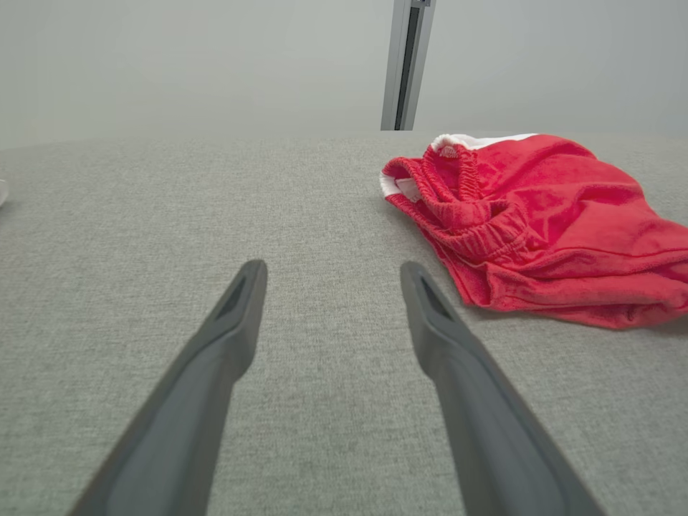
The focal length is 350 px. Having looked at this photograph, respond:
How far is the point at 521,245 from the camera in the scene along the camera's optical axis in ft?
0.577

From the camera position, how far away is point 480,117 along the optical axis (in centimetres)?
71.9

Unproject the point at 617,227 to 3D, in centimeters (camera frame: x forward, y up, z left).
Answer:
(18.1, 1.6, -14.4)

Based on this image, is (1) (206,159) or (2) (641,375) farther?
(1) (206,159)

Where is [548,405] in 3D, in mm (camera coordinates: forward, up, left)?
(153, -65, -90)

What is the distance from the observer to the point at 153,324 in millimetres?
177

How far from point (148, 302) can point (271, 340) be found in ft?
0.239

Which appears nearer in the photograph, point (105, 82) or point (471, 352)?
point (471, 352)

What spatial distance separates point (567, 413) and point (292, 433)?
11.8 centimetres

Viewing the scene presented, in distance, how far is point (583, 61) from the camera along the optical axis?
659mm

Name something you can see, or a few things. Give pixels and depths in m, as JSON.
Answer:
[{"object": "folded red garment", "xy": [560, 222], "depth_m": 0.195}]

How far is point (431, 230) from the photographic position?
205mm

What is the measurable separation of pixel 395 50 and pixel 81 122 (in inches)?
23.42

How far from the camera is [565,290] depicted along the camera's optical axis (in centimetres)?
17.3

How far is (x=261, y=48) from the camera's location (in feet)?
1.920

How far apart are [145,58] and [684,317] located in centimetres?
75.1

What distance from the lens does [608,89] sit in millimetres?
696

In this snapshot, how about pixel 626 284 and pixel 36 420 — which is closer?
pixel 36 420
